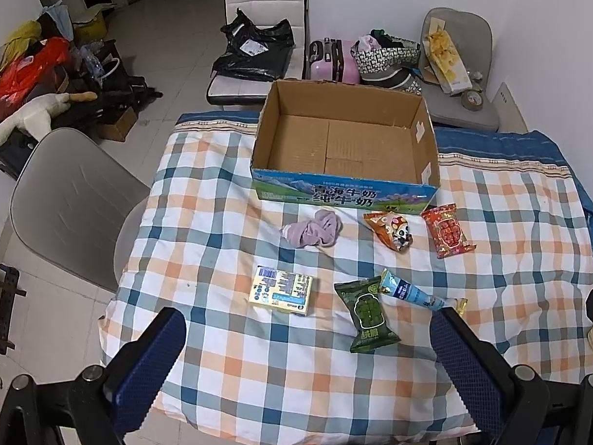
Panning which way, right or left, would be a mistake if you want the grey chair at (70, 208) centred in the shot?

right

If the photo were flipped vertically, which side would the blue tube at (413, 292) be on, left or right?

right

